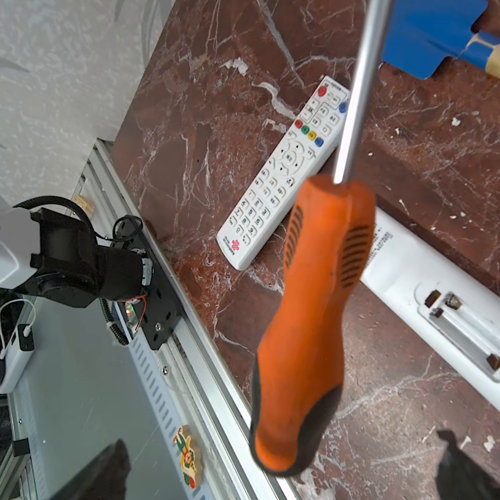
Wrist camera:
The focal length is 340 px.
In a camera frame with z pointing forward, is the z-offset from the screwdriver seen at (298,370) to the blue toy shovel seen at (432,17) negative or positive?
=> positive
On the horizontal interval spanning the centers of the small white remote control seen at (311,139) and the blue toy shovel seen at (432,17), which end, right or left, is the blue toy shovel seen at (432,17) at?
=> right
To centre the blue toy shovel seen at (432,17) in the photo, should the blue toy shovel seen at (432,17) be slid right or left, as seen from the camera?
=> left
Would the screwdriver seen at (298,370) need a longer hook than the small white remote control seen at (311,139) to pull it in to the camera?
=> no
If the items were numbered upward starting from the bottom of the picture, which of the blue toy shovel seen at (432,17) or the small white remote control seen at (311,139) gets the smaller number?
=> the small white remote control
